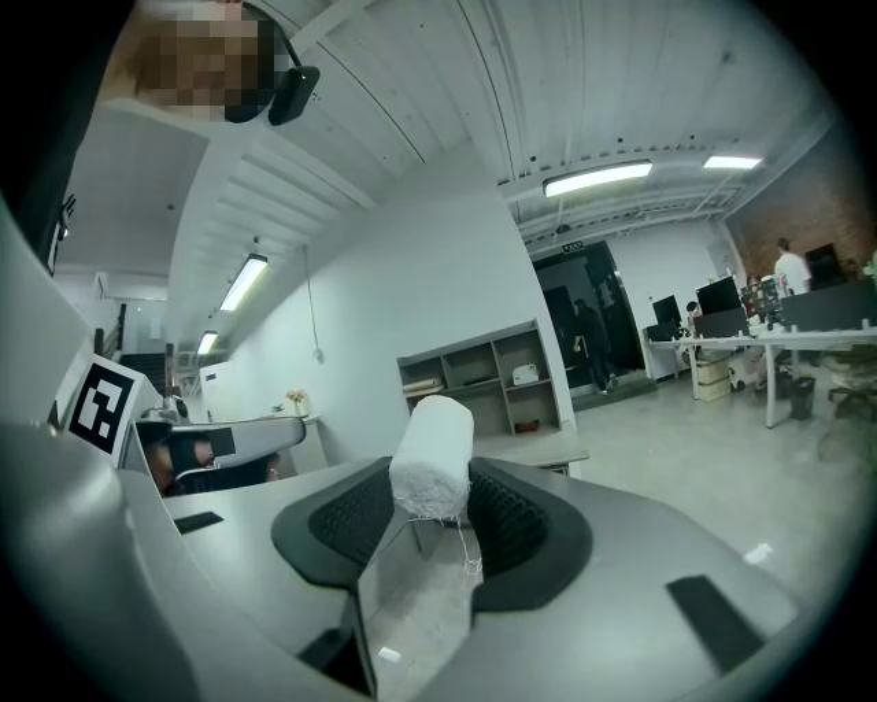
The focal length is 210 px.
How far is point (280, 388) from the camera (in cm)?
213.7
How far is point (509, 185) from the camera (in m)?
1.72
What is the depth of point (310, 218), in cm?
159.8
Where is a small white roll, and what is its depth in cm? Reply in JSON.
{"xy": [432, 457], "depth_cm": 9.7}
